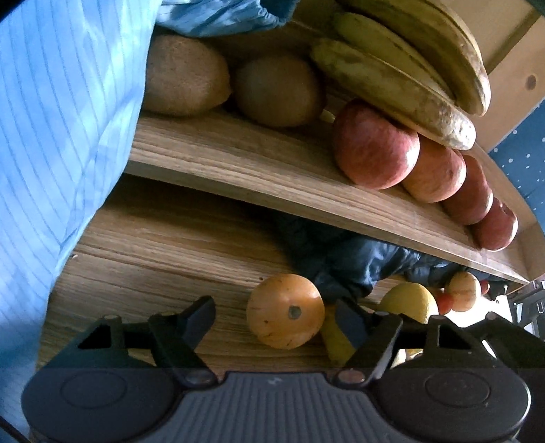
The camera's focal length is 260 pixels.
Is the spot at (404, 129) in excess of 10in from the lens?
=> nope
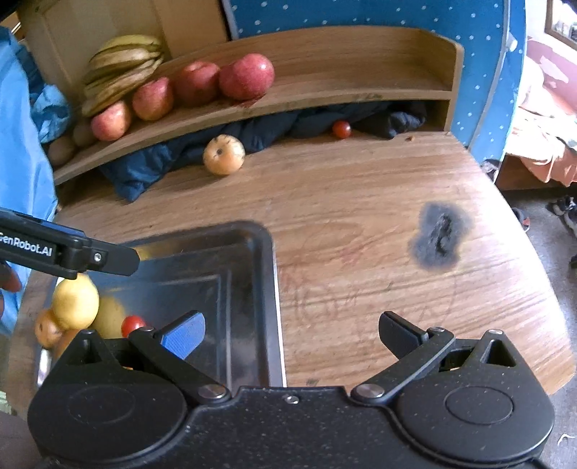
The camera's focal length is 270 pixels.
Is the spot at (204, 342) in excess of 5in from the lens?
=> yep
